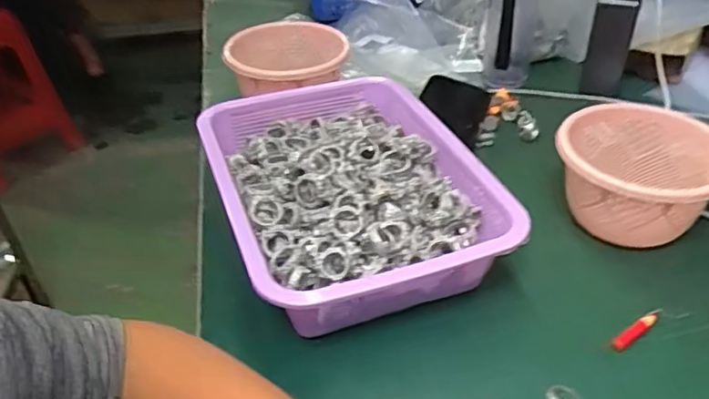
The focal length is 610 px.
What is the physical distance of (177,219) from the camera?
1.798m

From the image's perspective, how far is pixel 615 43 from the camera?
80.3 cm

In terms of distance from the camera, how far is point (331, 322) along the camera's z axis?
1.540 ft

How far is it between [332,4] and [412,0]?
130 millimetres

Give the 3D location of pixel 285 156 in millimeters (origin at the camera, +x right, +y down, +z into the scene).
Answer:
(-65, -41, 579)

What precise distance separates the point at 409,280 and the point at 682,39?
2.061ft

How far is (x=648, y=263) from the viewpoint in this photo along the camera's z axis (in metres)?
0.561

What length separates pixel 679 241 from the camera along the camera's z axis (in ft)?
1.900

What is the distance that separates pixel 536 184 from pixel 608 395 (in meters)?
0.253

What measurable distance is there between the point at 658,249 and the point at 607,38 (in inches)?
13.51

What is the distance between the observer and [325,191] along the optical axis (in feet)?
1.738

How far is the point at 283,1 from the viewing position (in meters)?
1.046

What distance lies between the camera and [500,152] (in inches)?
28.53

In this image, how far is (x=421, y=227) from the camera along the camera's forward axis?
0.511 metres

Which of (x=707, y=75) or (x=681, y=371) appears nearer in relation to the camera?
(x=681, y=371)

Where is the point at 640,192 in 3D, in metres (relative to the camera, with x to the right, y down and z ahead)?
(0.243, -0.006, 0.522)

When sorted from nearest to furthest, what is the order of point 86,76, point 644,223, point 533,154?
point 644,223
point 533,154
point 86,76

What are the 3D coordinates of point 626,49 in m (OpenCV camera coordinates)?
(0.358, -0.197, 0.807)

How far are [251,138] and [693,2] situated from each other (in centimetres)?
86.4

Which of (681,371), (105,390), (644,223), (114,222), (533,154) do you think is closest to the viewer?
(105,390)

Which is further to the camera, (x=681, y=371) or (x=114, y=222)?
(x=114, y=222)

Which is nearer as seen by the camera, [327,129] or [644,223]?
[644,223]

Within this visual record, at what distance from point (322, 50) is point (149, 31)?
6.095 feet
